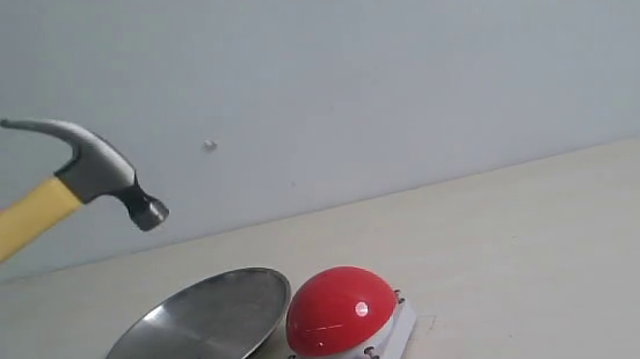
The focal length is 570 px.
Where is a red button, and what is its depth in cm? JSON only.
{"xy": [346, 302], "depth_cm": 42.7}
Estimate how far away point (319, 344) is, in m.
0.421
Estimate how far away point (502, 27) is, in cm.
59.3
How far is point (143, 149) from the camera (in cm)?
78.3
